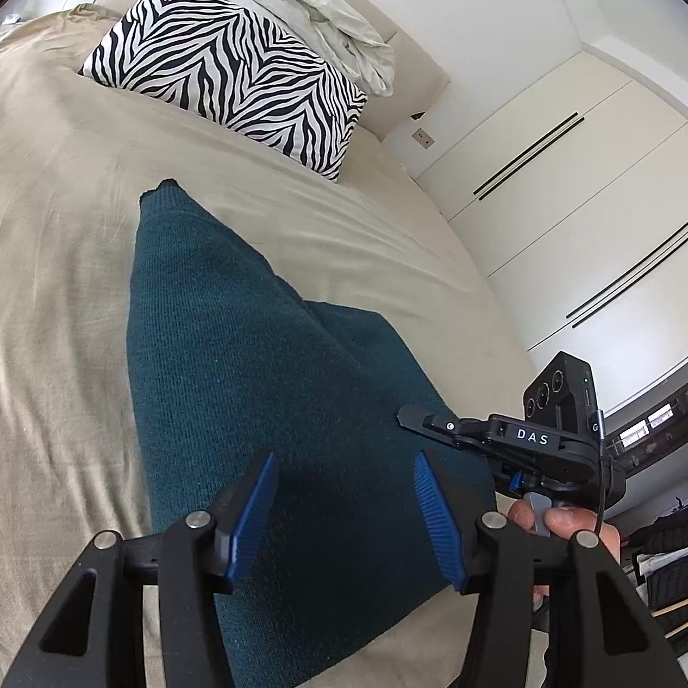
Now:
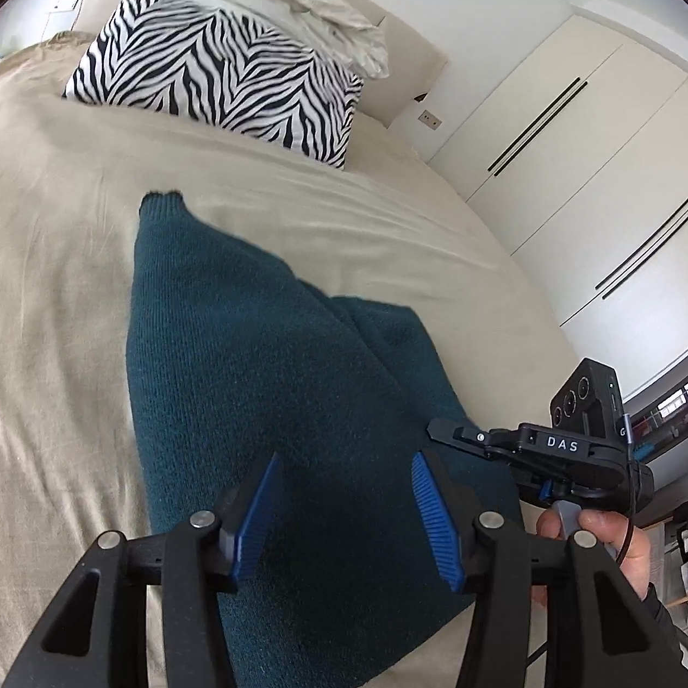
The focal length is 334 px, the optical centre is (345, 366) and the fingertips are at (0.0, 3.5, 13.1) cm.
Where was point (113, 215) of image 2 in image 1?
[126, 204]
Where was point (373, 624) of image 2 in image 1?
[349, 607]
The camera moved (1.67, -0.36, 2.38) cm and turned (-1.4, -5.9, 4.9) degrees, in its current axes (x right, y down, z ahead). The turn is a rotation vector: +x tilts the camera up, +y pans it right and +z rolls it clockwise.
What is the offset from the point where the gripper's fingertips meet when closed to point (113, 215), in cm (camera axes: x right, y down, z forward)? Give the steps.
In image 1: (126, 204)
Lens distortion: too large to triangulate
Depth ≈ 20.7 cm
Right of the camera ≈ -19.4 cm
Down from the camera ≈ -12.7 cm
From the fingertips = (right, down, depth) - fingertips = (-19.4, -12.7, 20.7) - (0.0, 3.5, 13.1) = (-19.4, -16.2, 7.6) cm
If I closed now, would that point be between the fingertips? no
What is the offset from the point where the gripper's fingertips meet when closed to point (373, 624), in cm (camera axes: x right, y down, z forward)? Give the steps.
In image 1: (349, 607)
Lens distortion: too large to triangulate
Depth ≈ 12.7 cm
Right of the camera ≈ 1.4 cm
Down from the camera ≈ 12.6 cm
From the fingertips = (right, down, depth) - fingertips = (1.4, 12.6, 12.7) - (0.0, 3.5, 13.1) = (1.4, 9.1, -0.4) cm
If I closed now, would that point be between the fingertips? no
